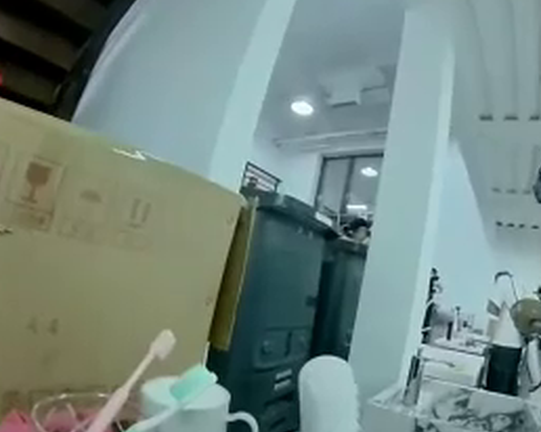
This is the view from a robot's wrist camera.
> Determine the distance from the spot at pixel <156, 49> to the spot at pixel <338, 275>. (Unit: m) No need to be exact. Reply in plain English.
The distance is about 1.3m.
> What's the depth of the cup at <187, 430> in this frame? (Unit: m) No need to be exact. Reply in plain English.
Depth: 0.2m.
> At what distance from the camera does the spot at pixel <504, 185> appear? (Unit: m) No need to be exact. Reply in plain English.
It's 3.4m away.
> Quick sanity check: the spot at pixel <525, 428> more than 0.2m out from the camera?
yes
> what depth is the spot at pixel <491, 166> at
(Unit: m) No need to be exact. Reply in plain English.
3.2m from the camera.
